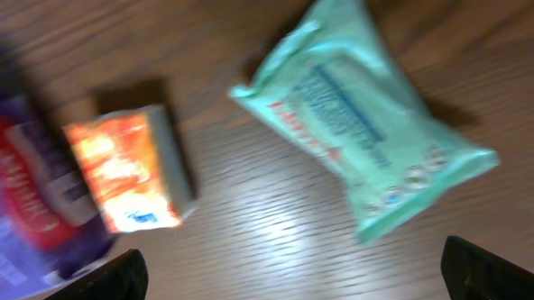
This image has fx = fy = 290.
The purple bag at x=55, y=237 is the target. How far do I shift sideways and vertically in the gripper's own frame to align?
left: 145 millimeters / down: 48 millimeters

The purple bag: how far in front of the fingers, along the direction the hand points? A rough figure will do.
73 millimeters

